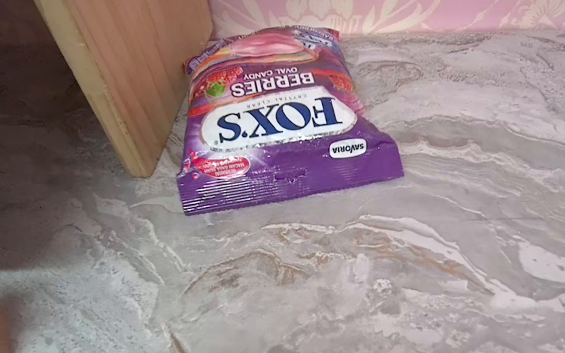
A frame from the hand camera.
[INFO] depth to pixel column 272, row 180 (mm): 251
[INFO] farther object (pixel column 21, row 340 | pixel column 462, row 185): pixel column 462, row 185
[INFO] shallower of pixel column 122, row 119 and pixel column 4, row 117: pixel column 122, row 119
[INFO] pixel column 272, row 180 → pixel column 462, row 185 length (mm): 119
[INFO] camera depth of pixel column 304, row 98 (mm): 265
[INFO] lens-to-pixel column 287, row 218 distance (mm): 243
